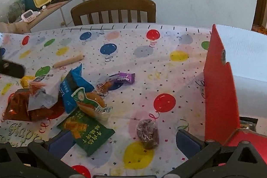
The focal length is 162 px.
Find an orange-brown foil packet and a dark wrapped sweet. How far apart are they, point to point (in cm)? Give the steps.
Orange-brown foil packet: at (19, 108), depth ≈ 23.4 cm
Dark wrapped sweet: at (148, 132), depth ≈ 19.8 cm
Offset in the image plane ≈ 21.2 cm
Depth offset = 23.4 - 19.8 = 3.6 cm
Straight-line distance = √(offset in the image plane² + depth offset²) = √(21.2² + 3.6²) = 21.5 cm
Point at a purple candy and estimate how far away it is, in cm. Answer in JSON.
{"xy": [124, 78], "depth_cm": 30.4}
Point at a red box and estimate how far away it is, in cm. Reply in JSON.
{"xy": [221, 95], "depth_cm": 16.4}
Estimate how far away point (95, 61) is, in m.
0.37
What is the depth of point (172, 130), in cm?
22.4
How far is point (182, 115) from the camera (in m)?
0.24
